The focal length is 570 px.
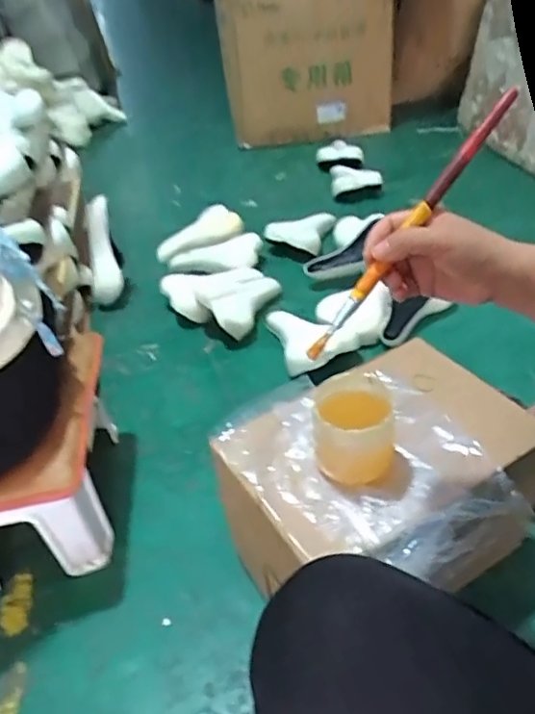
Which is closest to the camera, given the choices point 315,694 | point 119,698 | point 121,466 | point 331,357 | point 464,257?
point 315,694

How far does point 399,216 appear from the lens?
49.2 centimetres

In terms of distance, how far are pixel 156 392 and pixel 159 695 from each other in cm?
59.3

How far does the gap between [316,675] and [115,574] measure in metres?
0.613

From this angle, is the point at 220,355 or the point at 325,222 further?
the point at 325,222

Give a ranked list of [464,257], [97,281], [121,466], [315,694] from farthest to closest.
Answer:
1. [97,281]
2. [121,466]
3. [464,257]
4. [315,694]

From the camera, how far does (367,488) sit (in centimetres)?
64.2

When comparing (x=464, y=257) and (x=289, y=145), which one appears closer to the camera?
(x=464, y=257)

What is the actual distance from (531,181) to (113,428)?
1.302m

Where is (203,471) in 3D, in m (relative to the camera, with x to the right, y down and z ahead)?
(-0.115, 0.204, 1.021)

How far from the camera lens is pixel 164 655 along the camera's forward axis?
77.3 centimetres

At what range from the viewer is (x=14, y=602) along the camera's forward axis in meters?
0.838

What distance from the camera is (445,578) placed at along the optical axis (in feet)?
1.872

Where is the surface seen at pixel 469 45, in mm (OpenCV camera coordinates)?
(863, -1333, 2439)

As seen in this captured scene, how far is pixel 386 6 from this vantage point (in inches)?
83.75

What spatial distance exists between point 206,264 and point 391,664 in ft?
4.282

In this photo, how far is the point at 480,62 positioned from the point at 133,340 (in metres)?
1.741

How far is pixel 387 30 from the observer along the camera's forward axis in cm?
223.1

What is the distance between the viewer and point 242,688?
28.62 inches

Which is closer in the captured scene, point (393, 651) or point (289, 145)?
point (393, 651)

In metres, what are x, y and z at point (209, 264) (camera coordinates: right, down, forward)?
(-0.158, -0.252, 1.544)

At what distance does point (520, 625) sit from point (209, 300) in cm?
86.3

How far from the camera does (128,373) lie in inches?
48.56
